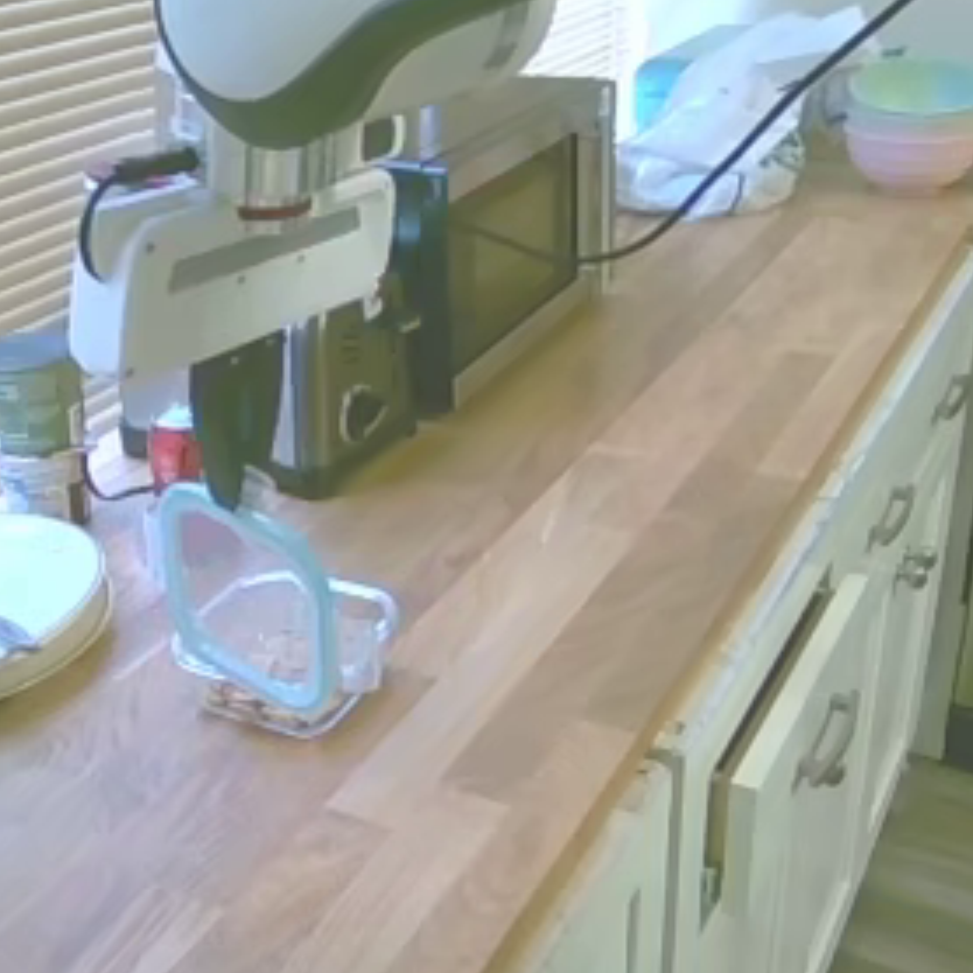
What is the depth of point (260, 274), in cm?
65.7
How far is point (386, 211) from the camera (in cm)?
71.6
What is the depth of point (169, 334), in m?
0.619
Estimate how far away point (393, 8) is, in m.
0.443
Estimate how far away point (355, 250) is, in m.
0.713
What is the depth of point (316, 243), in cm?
68.5
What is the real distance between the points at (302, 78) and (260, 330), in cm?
22.0
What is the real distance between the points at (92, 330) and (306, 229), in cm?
13.1
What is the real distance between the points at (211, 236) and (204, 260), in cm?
1.2
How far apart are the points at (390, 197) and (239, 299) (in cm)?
11.2
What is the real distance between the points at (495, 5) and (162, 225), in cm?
20.6
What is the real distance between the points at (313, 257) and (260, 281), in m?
0.040
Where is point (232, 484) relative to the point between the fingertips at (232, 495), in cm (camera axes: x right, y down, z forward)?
0.2, -0.5, -1.8
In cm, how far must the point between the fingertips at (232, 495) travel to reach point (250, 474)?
1.9
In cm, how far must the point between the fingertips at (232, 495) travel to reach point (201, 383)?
7.2
